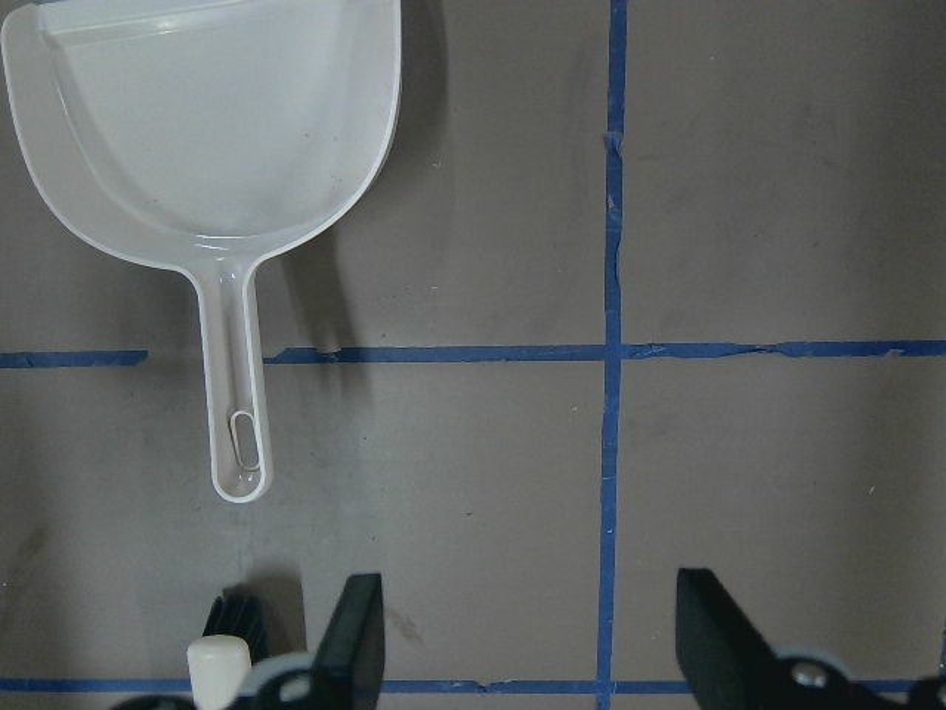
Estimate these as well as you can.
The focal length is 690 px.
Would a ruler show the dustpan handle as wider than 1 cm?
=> yes
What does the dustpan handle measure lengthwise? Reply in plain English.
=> Somewhere around 12.9 cm.
